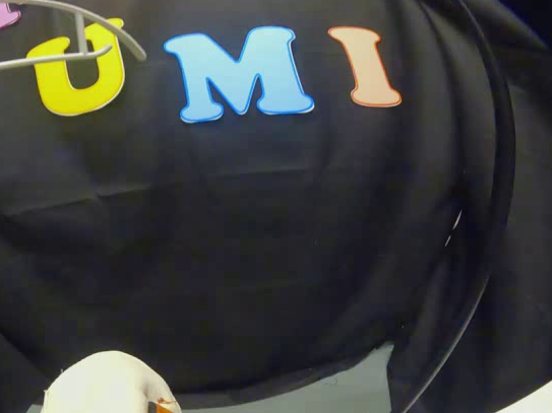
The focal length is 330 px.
What depth would a depth sensor at the camera report for point (178, 193) in mm? Format: JSON Answer: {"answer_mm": 829}
Point (375, 344) is it farther from camera than point (161, 203)? Format: JSON Answer: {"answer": true}
What's the z-distance of point (281, 289) from the camera in mm? Format: JSON Answer: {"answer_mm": 968}
